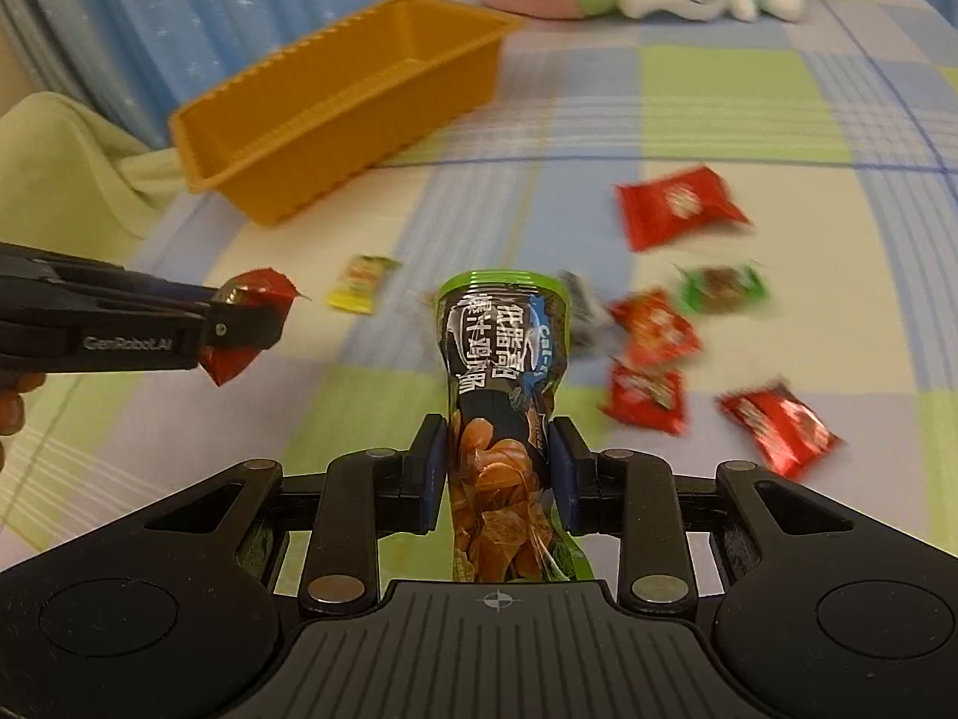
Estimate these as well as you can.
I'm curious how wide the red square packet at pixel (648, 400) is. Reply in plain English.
The red square packet at pixel (648, 400) is roughly 0.9 inches across.
